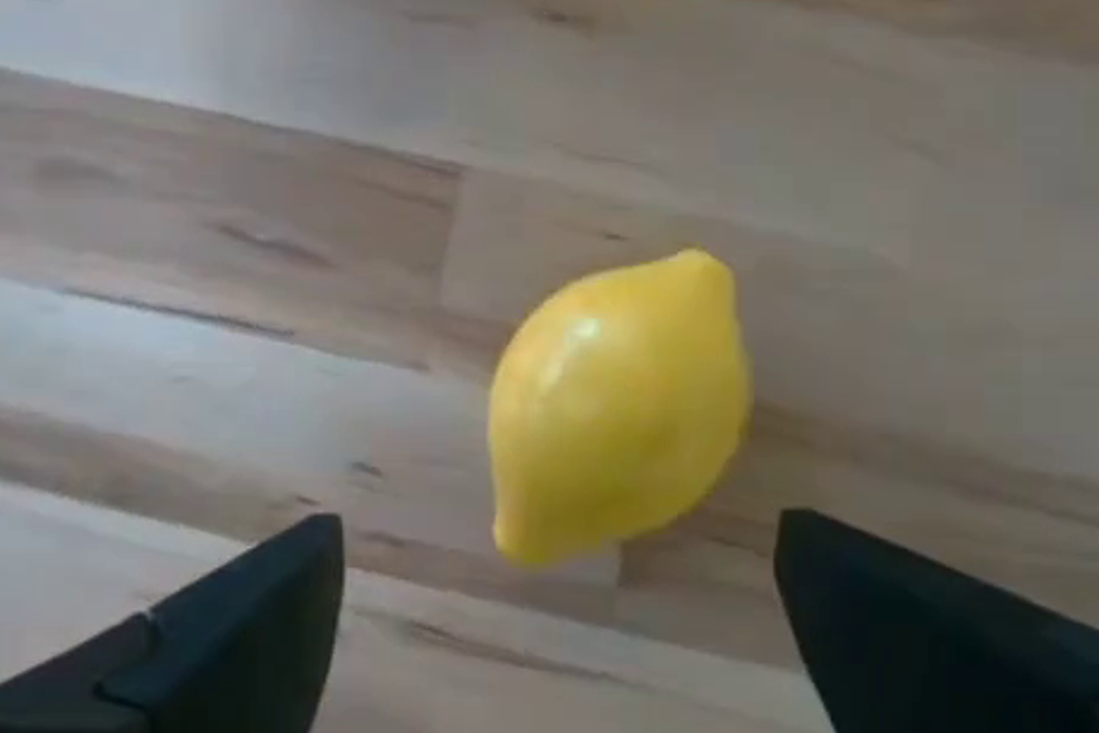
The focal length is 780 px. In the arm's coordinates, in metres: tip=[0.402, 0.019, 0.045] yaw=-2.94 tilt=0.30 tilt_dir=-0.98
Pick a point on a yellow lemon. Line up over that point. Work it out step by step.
Yellow lemon: pixel (621, 384)
Going straight down, the gripper lands at: (580, 500)
Error right in the picture ≈ 0.006 m
Error up in the picture ≈ 0.021 m
Picture right, in the arm's axes = (cos(yaw), sin(yaw)) = (cos(-2.94), sin(-2.94)) = (-0.980, -0.200)
Picture up, in the arm's axes = (-sin(yaw), cos(yaw)) = (0.200, -0.980)
Move = error right * picture right + error up * picture up = 0.006 * (-0.980, -0.200) + 0.021 * (0.200, -0.980) = (-0.002, -0.022) m
New position = tip + move = (0.402, 0.019) + (-0.002, -0.022) = (0.400, -0.003) m
Distance to move = sqrt((-0.002)^2 + (-0.022)^2) = 0.022 m
Lined up already (within 0.02 m)? 0.022 >= 0.02, so no
